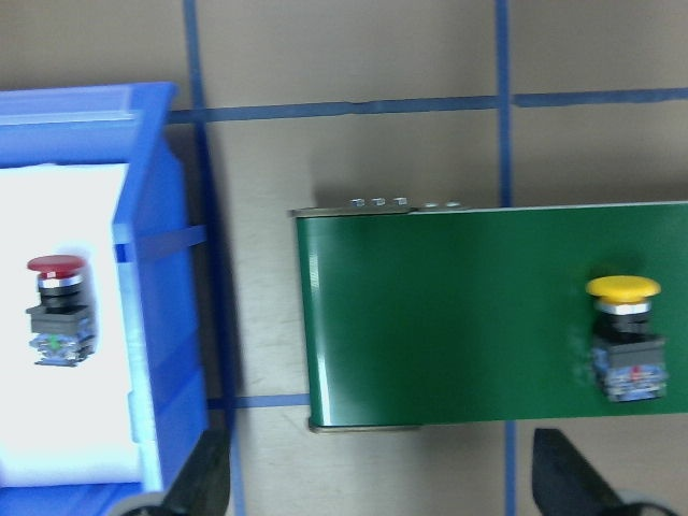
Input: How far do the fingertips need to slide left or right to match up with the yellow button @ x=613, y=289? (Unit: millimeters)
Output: right 163
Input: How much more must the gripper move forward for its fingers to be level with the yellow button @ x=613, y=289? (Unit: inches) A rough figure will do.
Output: 7
